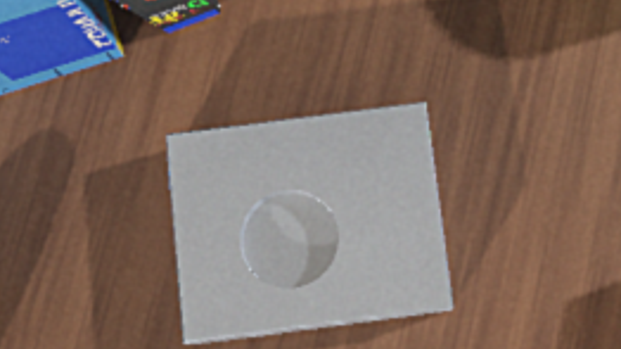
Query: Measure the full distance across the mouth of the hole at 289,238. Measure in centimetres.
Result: 2.5 cm
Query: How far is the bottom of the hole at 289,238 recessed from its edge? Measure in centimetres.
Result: 0.6 cm
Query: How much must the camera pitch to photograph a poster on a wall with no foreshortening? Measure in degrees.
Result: 80°
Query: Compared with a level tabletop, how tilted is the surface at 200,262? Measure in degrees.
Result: 0°
